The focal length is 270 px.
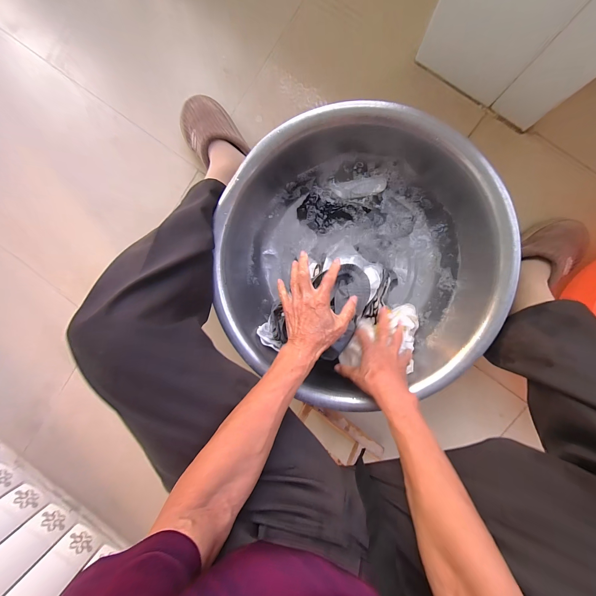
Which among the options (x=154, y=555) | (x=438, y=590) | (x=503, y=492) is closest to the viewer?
(x=154, y=555)

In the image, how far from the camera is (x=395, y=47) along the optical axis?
0.608 m

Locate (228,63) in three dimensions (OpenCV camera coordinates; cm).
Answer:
(-18.7, -63.0, 71.5)

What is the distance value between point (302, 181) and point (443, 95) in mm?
375

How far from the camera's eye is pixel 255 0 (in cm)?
69.4

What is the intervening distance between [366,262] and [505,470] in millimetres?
408

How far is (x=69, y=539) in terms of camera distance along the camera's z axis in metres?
0.676

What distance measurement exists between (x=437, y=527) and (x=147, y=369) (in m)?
0.419

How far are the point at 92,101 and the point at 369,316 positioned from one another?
2.985 feet

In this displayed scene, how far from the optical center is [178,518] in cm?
28.9

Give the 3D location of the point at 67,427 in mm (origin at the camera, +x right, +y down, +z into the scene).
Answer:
(-700, 394, 808)

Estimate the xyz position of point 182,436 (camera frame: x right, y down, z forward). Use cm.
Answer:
(-17.5, 21.0, 40.4)

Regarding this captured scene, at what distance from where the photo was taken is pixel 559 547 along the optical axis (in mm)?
285

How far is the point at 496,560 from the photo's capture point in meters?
0.282

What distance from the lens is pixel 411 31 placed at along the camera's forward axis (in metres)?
0.596

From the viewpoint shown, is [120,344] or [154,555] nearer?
[154,555]

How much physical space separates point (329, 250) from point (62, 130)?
0.885 metres

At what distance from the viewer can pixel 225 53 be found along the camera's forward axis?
2.374ft

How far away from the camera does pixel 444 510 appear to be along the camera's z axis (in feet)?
1.047

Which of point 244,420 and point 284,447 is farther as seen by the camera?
point 284,447

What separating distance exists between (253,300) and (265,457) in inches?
14.23

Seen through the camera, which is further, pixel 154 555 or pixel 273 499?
pixel 273 499

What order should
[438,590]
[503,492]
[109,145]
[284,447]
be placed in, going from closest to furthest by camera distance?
[438,590], [503,492], [284,447], [109,145]
